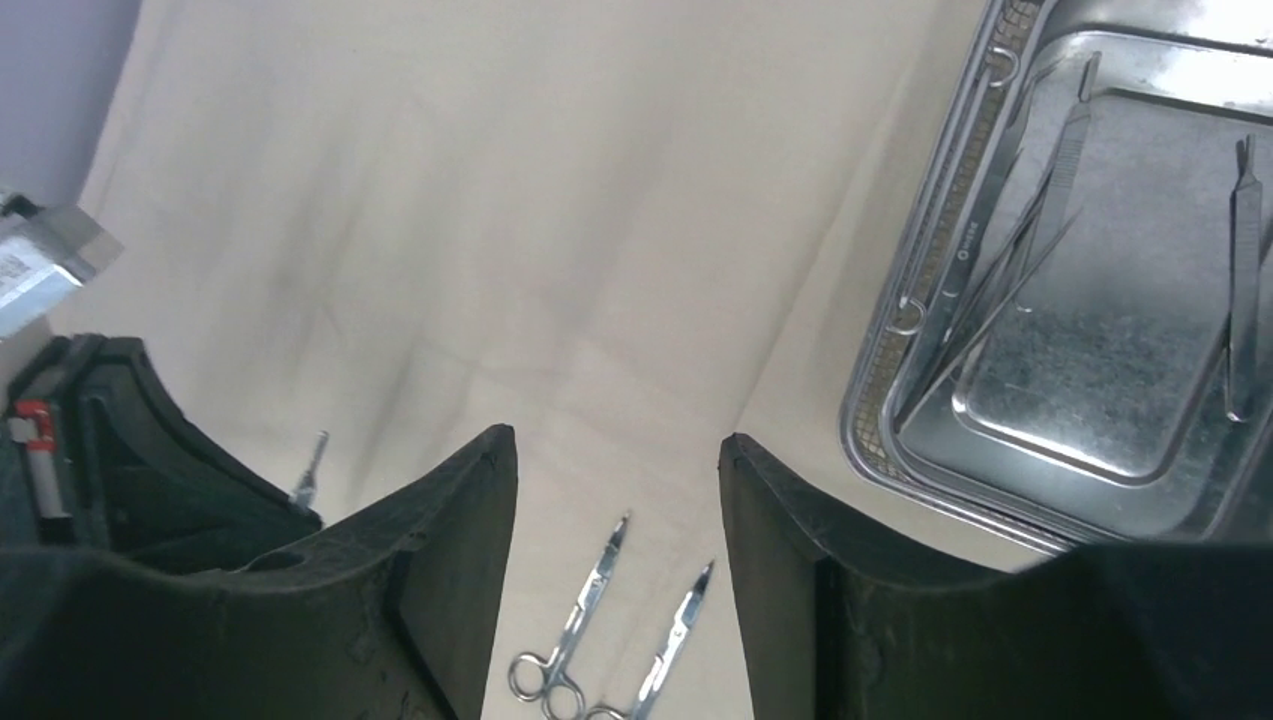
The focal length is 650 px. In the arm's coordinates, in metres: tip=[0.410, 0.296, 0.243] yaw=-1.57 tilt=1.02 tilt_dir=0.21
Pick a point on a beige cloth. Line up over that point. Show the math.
Beige cloth: pixel (479, 213)
Going straight down, the gripper lands at: (746, 441)
Gap right in the image ≈ -0.166 m
Gap up in the image ≈ 0.145 m
Image right, in the arm's axes = (cos(yaw), sin(yaw)) = (cos(-1.57), sin(-1.57)) = (0.001, -1.000)
Image up, in the arm's axes = (-sin(yaw), cos(yaw)) = (1.000, 0.001)
Move = gap right · image right + gap up · image up = -0.166 · (0.001, -1.000) + 0.145 · (1.000, 0.001) = (0.145, 0.166) m
Goal = tip + move = (0.410, 0.296) + (0.145, 0.166) = (0.555, 0.462) m
Distance to move = √(0.145² + 0.166²) = 0.220 m
Lined up to begin with (within 0.02 m)? 0.220 ≥ 0.02, so no
